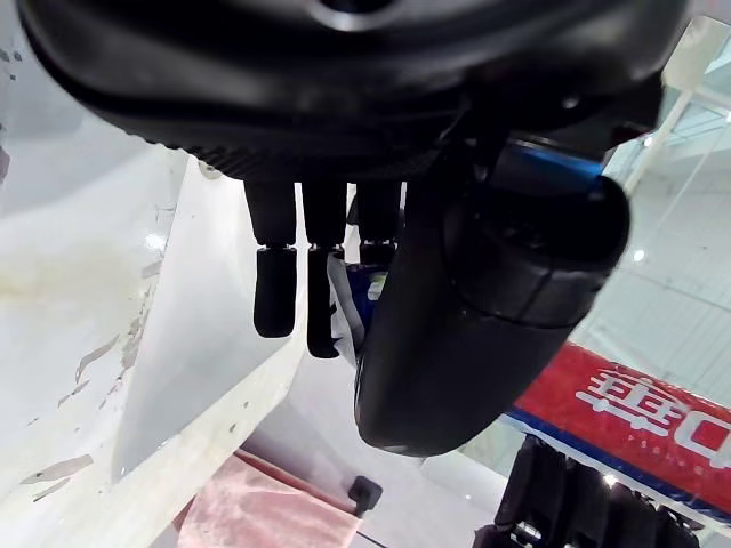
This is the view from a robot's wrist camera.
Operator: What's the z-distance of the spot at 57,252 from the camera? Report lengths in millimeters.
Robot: 128 mm
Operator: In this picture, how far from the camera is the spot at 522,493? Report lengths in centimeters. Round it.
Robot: 15 cm
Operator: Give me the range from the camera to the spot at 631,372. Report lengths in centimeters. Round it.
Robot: 12 cm
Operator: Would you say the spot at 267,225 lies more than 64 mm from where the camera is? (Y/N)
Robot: Y
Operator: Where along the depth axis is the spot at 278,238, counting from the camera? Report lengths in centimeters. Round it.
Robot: 14 cm
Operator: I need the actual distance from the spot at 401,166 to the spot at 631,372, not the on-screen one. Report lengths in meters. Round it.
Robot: 0.11 m
